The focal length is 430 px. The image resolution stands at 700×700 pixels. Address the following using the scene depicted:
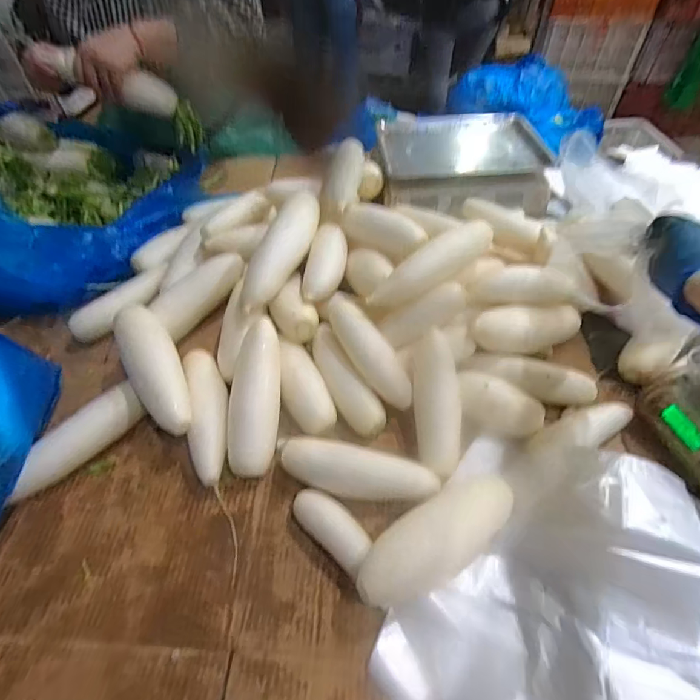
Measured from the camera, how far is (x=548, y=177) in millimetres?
900

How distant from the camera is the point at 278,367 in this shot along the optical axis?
607mm

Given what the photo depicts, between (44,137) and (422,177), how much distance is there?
0.845 metres

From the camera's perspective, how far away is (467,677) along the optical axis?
0.429 m

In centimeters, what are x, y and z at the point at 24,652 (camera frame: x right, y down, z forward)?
(-35.6, 33.1, 47.4)

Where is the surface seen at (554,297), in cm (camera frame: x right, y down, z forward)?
(30.1, -7.8, 63.7)

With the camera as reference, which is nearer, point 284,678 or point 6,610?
point 284,678

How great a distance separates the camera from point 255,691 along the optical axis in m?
0.442

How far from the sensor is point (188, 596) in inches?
19.71

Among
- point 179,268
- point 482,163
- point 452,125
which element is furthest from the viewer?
point 452,125

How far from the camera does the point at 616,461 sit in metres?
0.489

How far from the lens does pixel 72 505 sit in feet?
1.861

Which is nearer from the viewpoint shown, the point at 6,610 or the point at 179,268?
the point at 6,610

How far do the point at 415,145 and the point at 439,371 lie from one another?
1.920ft

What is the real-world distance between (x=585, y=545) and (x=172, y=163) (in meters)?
1.079

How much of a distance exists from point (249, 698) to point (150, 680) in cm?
10.9

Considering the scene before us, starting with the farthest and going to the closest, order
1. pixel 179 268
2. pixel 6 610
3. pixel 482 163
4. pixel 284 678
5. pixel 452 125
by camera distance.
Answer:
pixel 452 125 > pixel 482 163 > pixel 179 268 > pixel 6 610 > pixel 284 678

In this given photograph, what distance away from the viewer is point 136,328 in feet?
1.949

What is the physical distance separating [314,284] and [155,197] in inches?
17.13

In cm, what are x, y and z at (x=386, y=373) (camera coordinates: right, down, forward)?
(5.1, 3.4, 61.0)

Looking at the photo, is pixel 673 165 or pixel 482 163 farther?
pixel 673 165

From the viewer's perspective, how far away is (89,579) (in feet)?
1.691

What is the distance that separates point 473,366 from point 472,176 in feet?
1.474
